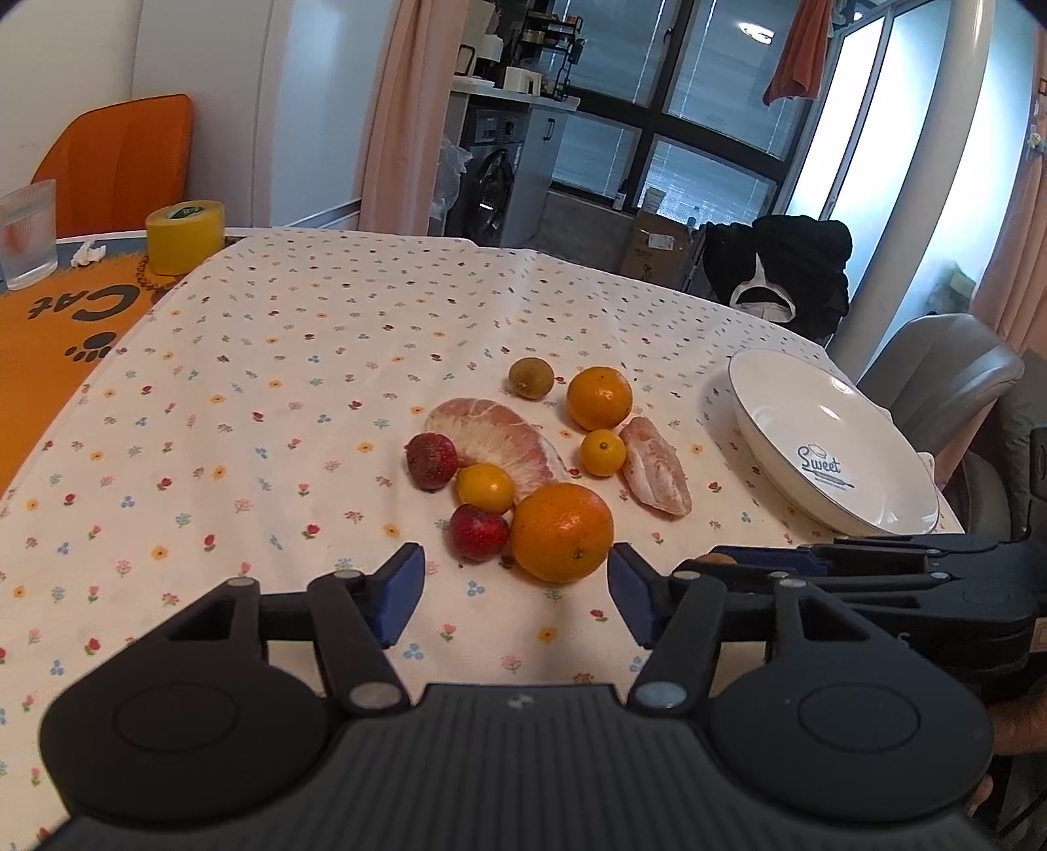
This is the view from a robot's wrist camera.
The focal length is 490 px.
[request] Of the large orange at (563,532) or the yellow tape roll, which would a right-moving sweep hit last?
(A) the yellow tape roll (B) the large orange
[reply] B
[request] Suppose a gust pushed the large orange at (563,532) leftward in the camera's view. Would that bring it nearer to the yellow tape roll side to side?
(A) yes (B) no
[reply] A
[request] If you slide a sheet of paper up over the printed photo from its bottom edge, which of the yellow tape roll or the large orange at (563,532) gets hidden first?
(A) the yellow tape roll (B) the large orange
[reply] B
[request] Suppose a haze effect is added that grows stronger toward the top of the picture; which of the large orange at (563,532) or the yellow tape roll looks hazier?
(A) the yellow tape roll (B) the large orange
[reply] A
